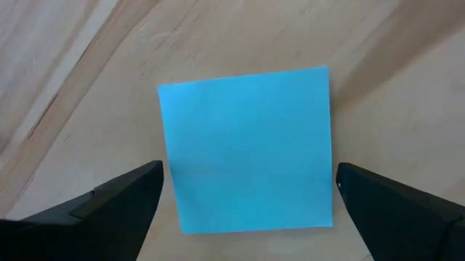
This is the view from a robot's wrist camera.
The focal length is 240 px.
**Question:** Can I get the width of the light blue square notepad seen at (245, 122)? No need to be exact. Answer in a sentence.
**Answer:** To fit around the light blue square notepad seen at (245, 122), the fingers should spread 3 inches.

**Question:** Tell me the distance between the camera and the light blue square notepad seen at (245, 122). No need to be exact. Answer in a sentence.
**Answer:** From the viewpoint of this photo, the light blue square notepad seen at (245, 122) is 4 inches away.

